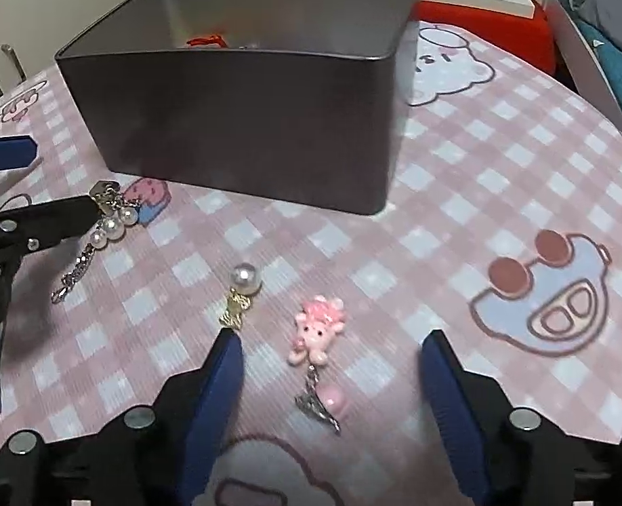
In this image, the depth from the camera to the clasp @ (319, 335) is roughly 13.1 centimeters.
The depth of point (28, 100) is 25.5 centimeters.
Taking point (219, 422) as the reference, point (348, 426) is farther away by 2.3 centimeters.
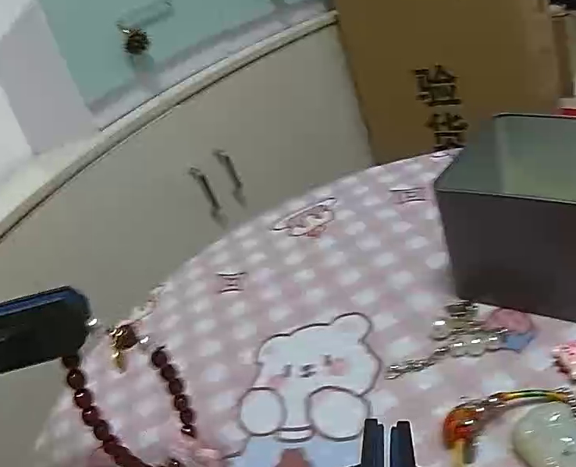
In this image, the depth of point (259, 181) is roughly 99.7 centimeters.
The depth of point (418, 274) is 27.0 centimeters.
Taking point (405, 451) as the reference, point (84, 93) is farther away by 70.9 centimeters.
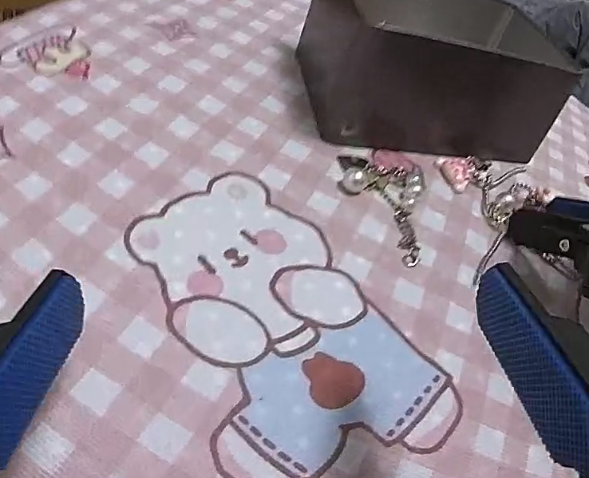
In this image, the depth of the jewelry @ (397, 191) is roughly 23.1 centimeters.
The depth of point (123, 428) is 13.0 centimeters.
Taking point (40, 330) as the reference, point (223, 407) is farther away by 5.3 centimeters.
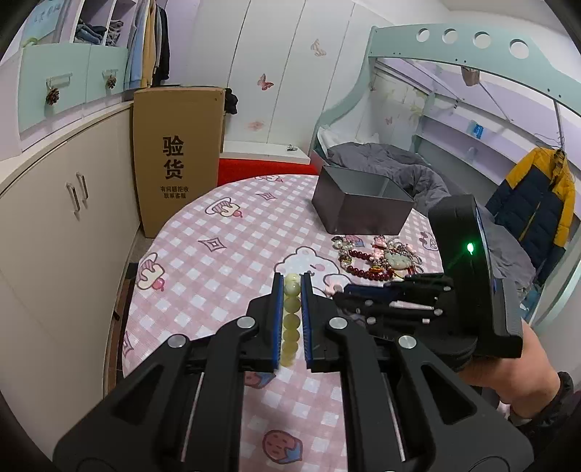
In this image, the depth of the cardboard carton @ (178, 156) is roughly 93.4 centimeters.
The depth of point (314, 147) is 179.5 centimeters.
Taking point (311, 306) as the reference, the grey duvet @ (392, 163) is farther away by 132.2 centimeters.
